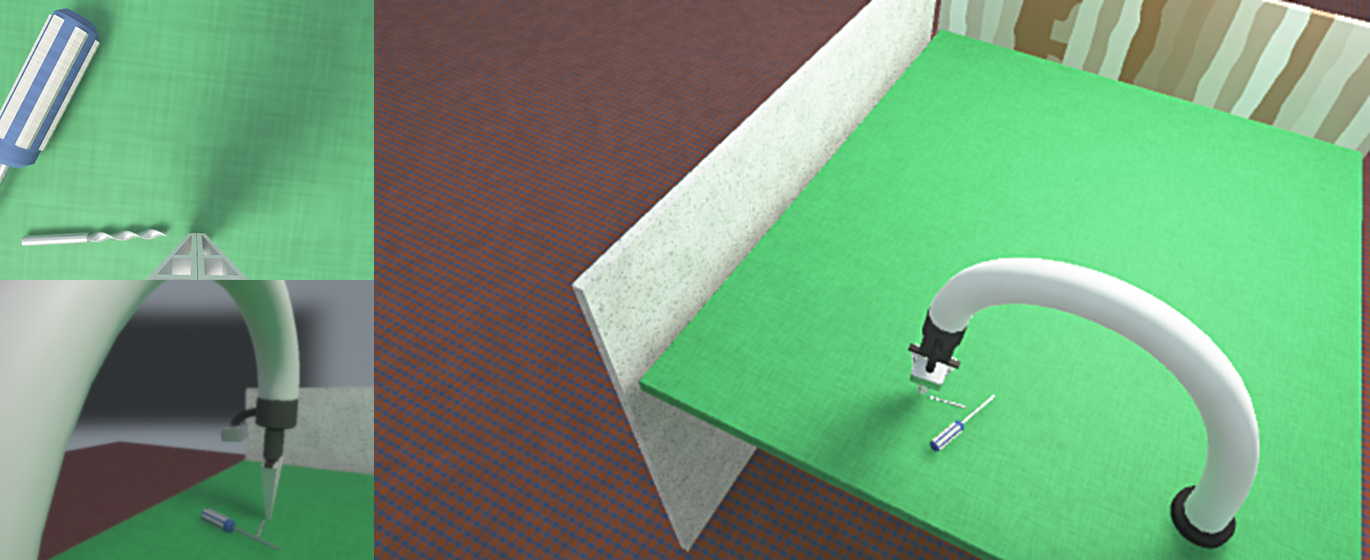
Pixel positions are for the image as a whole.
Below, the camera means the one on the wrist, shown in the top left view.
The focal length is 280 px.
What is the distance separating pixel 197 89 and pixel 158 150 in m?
0.033

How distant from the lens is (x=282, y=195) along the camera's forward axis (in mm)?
135

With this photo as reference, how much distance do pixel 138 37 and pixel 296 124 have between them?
0.082 metres

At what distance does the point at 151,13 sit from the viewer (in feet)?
0.414

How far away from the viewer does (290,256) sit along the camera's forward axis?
13.7 cm

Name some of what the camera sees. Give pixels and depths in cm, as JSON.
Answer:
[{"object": "screwdriver", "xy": [44, 87], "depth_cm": 10.7}]

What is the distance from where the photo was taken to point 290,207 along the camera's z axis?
0.135 meters

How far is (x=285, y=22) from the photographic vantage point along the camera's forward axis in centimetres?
12.9

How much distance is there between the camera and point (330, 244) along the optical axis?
0.138m

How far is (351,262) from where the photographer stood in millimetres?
139

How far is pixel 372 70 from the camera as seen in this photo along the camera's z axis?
0.436 feet

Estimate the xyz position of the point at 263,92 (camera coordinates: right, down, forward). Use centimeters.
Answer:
(3.5, -2.2, 13.1)

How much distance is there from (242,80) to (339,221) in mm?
82

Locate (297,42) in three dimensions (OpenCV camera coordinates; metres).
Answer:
(0.051, -0.045, 0.130)

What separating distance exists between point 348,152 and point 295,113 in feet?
0.105
